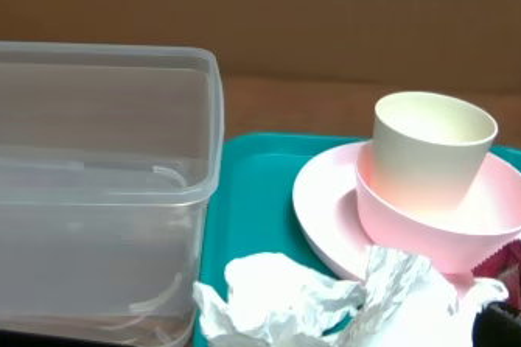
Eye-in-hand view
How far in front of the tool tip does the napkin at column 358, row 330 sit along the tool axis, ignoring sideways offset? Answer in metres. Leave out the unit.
0.077
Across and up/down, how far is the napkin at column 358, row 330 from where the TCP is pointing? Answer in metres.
0.050 right; 0.083 down
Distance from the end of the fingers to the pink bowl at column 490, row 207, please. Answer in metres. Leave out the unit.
0.313
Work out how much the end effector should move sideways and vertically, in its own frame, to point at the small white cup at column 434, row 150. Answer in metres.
0.119 right; 0.064 down
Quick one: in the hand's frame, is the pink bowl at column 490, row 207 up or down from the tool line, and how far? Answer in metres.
0.123 down
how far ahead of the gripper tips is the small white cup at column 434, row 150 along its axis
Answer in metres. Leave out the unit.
0.199
